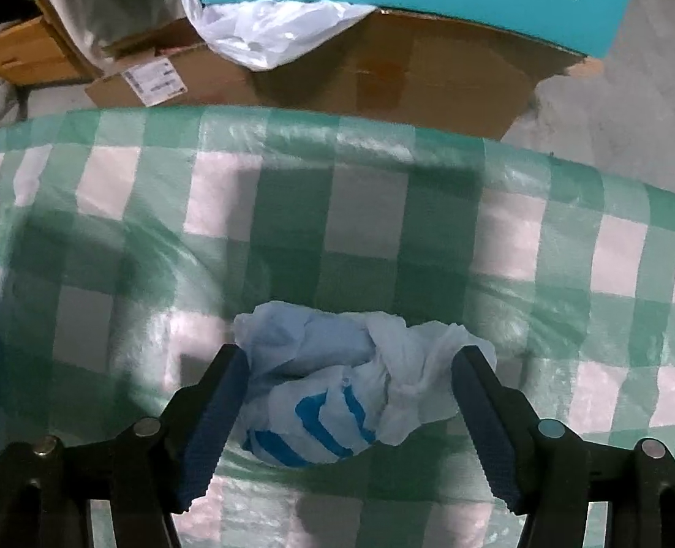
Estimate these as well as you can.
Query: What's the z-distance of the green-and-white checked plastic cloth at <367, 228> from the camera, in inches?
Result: About 5.8 in
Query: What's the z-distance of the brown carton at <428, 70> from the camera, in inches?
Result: About 12.3 in
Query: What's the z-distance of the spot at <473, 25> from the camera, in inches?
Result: About 9.3 in
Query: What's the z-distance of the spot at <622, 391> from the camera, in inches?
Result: About 5.5 in
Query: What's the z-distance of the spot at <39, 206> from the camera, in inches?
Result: About 5.6 in
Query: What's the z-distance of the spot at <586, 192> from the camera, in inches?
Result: About 5.4 in
